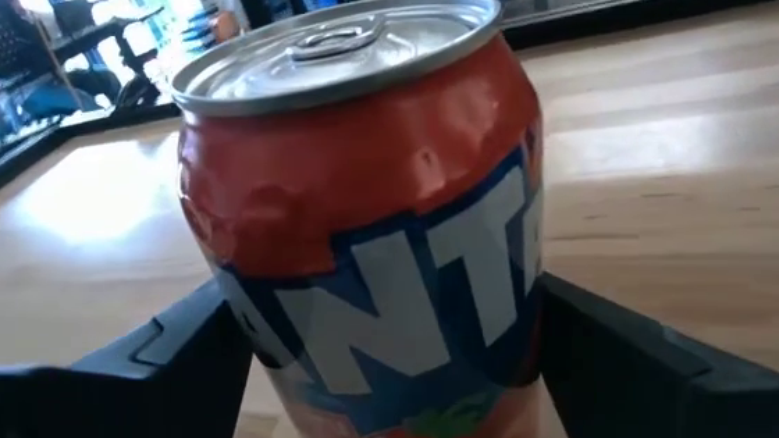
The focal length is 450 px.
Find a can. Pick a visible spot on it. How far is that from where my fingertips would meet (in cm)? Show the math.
Where the fingertips would meet: pixel (401, 287), depth ≈ 10.9 cm
Can: pixel (359, 139), depth ≈ 5.8 cm
Forward = object depth - fingertip depth = 5.8 - 10.9 = -5.1 cm
Right of the fingertips ≈ -1.0 cm
Down from the fingertips ≈ -2.8 cm
Distance = sqrt(forward^2 + right^2 + down^2) = sqrt((-5.1)^2 + (-1.0)^2 + (-2.8)^2) = 5.9 cm
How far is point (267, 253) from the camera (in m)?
0.063
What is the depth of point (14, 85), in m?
1.986
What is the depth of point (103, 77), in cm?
288.2
